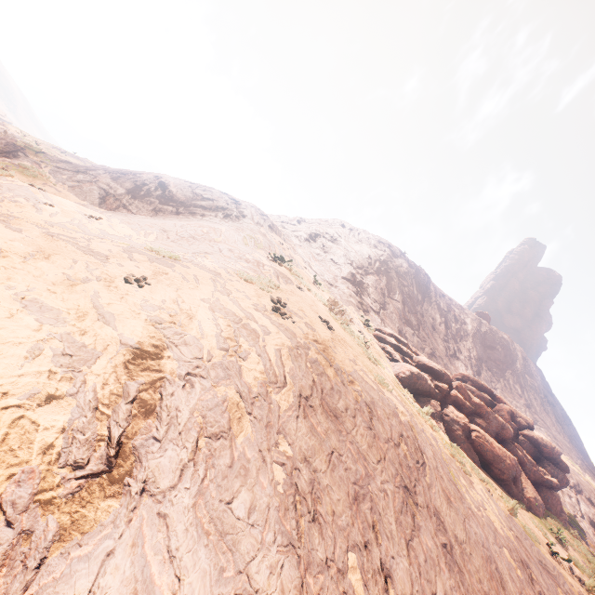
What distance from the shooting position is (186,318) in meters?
5.17

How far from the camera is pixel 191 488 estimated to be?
315cm

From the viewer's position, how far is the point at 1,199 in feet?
28.0

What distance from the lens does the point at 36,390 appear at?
2.64m

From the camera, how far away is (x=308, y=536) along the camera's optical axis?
12.6ft

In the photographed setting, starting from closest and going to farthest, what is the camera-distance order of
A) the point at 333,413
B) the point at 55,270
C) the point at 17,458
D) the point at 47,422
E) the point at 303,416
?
the point at 17,458 → the point at 47,422 → the point at 55,270 → the point at 303,416 → the point at 333,413

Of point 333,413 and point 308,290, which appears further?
point 308,290

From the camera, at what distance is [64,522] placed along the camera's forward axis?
2227 mm

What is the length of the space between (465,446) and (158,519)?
15100 mm

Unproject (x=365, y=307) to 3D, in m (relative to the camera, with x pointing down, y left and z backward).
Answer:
(0.82, -5.77, -25.12)

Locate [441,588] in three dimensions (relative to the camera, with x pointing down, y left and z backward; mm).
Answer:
(4951, -2448, -5070)

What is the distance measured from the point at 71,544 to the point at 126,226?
12.2 meters

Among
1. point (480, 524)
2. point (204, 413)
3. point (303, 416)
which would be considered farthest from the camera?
point (480, 524)

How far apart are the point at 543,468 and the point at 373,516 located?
1899 cm

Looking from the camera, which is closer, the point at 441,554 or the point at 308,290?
the point at 441,554

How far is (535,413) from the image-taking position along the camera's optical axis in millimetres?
45812

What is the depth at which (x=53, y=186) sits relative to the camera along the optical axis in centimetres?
1490

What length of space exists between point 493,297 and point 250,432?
8046 centimetres

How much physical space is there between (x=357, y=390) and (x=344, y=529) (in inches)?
129

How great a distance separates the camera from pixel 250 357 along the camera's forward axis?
17.8 ft

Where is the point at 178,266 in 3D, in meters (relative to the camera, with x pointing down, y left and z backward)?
(-0.79, 3.01, -7.57)

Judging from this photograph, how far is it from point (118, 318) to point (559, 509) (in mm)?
23016

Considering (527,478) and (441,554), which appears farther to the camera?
(527,478)
